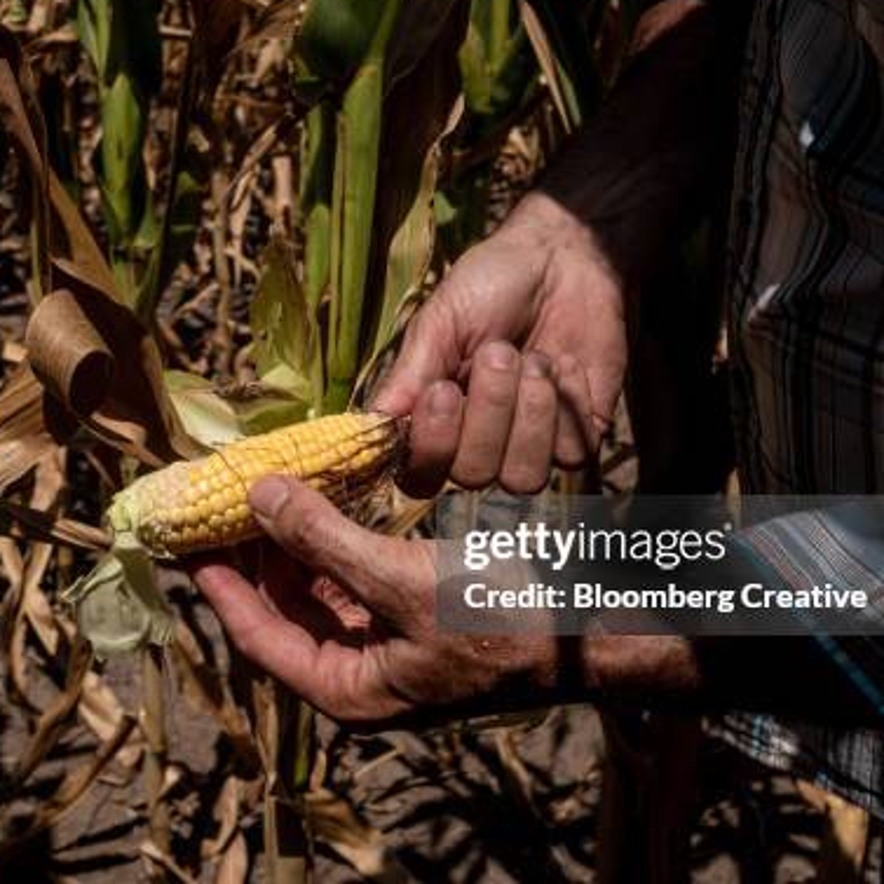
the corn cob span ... 0.15 meters
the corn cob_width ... 0.05 meters
